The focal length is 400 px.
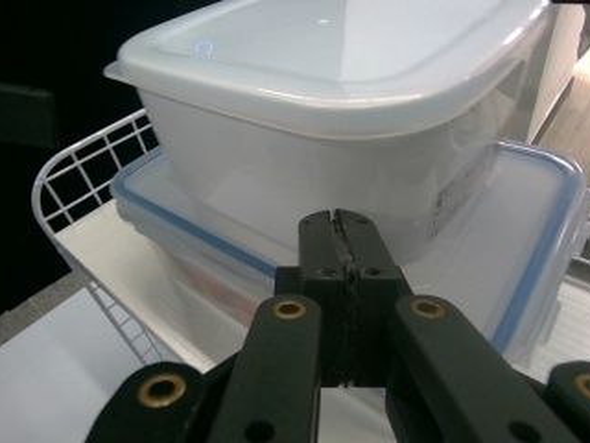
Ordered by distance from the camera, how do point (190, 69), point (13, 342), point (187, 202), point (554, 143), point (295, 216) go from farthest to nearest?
point (554, 143)
point (13, 342)
point (187, 202)
point (295, 216)
point (190, 69)

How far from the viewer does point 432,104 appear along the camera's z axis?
8.9 cm

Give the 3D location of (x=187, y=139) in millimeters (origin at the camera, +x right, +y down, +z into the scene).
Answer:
(-43, -33, 162)

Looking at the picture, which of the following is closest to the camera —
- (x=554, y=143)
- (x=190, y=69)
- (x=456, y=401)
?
(x=456, y=401)

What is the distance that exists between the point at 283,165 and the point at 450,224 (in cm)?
7.1

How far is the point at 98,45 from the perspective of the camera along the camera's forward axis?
3.579 feet

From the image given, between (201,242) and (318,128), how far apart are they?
93 mm

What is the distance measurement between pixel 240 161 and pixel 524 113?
1576 mm

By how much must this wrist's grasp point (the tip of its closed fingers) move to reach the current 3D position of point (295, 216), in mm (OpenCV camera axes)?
(-9, -8, 28)

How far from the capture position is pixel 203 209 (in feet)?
0.595

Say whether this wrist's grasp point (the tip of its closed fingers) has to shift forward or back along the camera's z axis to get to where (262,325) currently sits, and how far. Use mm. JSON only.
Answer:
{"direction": "back", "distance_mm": 48}

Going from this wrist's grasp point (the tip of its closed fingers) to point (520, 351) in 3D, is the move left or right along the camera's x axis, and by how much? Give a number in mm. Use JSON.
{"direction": "right", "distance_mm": 54}

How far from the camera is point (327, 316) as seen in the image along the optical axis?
79 millimetres

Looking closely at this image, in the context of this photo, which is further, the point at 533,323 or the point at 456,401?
the point at 533,323

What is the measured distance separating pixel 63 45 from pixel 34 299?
0.785 m

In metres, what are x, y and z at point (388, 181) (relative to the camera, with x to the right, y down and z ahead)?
(0.025, -0.011, 0.107)

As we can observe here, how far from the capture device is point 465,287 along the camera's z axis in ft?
0.423

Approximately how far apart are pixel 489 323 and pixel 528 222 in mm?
50

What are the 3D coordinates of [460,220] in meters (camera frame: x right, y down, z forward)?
(0.063, 0.000, 0.152)

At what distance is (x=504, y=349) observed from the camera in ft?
0.320

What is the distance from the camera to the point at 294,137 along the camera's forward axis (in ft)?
0.351

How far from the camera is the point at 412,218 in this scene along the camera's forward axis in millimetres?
118

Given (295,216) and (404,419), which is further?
(295,216)

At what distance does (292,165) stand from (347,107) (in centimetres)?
3.6

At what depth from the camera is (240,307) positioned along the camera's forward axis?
0.190 metres

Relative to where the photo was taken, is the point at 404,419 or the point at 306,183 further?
the point at 306,183

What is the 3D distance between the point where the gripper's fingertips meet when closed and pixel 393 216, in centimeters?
2.1
